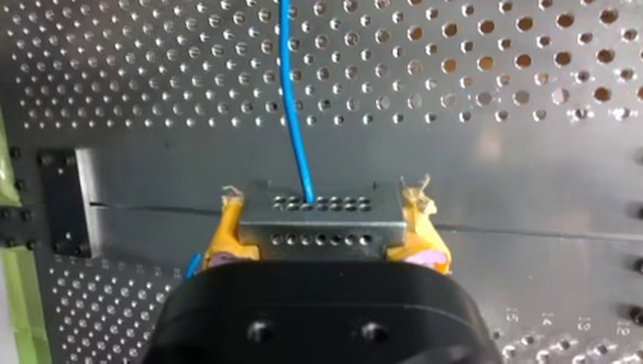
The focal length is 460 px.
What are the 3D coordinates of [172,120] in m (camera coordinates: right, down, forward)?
(-0.122, -0.060, 0.368)

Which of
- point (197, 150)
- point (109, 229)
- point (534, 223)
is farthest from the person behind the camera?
point (109, 229)

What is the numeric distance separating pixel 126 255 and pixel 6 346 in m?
0.223

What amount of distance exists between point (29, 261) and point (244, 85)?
30.5cm

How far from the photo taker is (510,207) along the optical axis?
0.935 feet

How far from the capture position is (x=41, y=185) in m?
0.433

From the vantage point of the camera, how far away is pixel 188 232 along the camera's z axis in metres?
0.382

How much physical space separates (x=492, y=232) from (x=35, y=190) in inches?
16.19

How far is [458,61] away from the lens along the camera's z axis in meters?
0.281

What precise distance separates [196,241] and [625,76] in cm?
31.9

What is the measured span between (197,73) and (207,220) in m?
0.116

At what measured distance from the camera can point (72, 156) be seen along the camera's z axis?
40.4 centimetres

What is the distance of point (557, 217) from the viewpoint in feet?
0.906

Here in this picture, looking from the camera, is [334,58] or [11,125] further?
[11,125]

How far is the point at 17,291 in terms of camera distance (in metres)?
0.476

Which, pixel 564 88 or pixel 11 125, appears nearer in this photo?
pixel 564 88

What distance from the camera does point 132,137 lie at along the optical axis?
385mm

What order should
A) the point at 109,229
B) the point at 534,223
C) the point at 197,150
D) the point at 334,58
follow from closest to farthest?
the point at 534,223 < the point at 334,58 < the point at 197,150 < the point at 109,229

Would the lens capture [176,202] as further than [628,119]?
Yes

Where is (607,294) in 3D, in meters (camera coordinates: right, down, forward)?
(0.170, 0.060, 0.274)

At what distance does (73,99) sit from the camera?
0.401m

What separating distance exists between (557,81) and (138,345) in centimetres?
40.2

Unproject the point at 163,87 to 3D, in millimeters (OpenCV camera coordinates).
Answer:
(-127, -86, 364)
